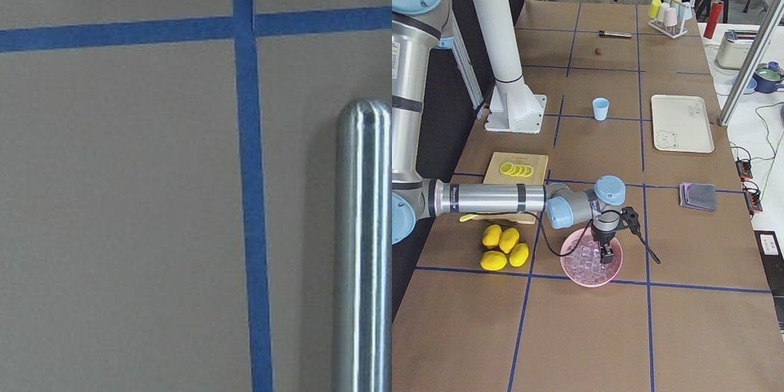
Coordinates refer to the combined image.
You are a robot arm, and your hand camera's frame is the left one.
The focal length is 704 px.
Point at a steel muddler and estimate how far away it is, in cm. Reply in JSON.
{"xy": [362, 342], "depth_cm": 31.2}
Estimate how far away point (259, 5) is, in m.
0.31
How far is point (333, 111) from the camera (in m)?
0.32
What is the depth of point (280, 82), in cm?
31.7
